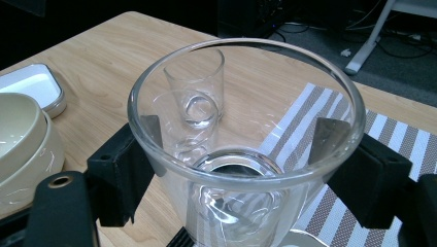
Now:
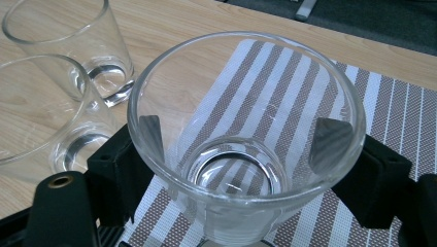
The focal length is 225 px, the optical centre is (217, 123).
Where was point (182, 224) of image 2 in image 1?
hidden
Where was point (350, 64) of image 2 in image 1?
[400, 120]
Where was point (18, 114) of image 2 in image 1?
hidden
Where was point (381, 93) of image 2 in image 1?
[430, 148]
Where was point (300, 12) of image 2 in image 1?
[350, 67]
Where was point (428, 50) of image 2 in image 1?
out of view
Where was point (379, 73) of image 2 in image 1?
[428, 131]
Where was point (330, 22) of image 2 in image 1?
[381, 77]
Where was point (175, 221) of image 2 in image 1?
hidden
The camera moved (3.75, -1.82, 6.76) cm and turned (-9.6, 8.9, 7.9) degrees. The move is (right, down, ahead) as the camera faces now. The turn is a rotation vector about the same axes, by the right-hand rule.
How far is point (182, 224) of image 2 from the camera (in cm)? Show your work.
In image 1: hidden, so can't triangulate
Estimated depth: about 16.2 cm
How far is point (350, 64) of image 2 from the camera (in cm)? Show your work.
In image 1: (400, 120)
Lens distortion: small
With the camera's turn undone = (400, 120) rotated by (9.6, -8.9, -7.9) degrees = (347, 63)
Parallax in x = 347 - 350 = -3 px, too small to triangulate
Estimated depth: about 23.8 cm
